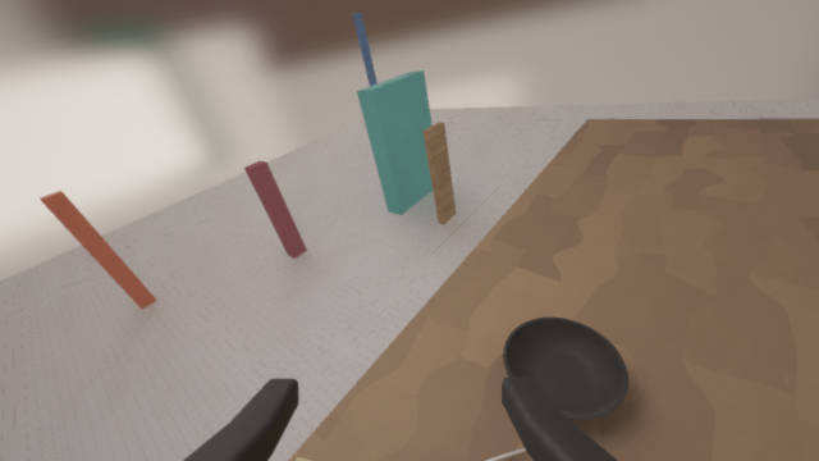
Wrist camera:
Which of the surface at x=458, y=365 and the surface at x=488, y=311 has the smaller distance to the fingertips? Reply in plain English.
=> Out of the surface at x=458, y=365 and the surface at x=488, y=311, the TCP is closer to the surface at x=458, y=365.
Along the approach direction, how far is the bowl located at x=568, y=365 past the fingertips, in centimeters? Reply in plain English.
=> The bowl located at x=568, y=365 lies ahead of the gripper tips, along the gripper axis, by 19.8 cm.
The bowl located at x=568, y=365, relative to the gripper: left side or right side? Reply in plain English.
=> Horizontally, the bowl located at x=568, y=365 is offset from the gripper to the right.
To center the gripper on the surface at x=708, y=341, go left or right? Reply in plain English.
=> In the photo, the surface at x=708, y=341 is found to the right of the gripper.
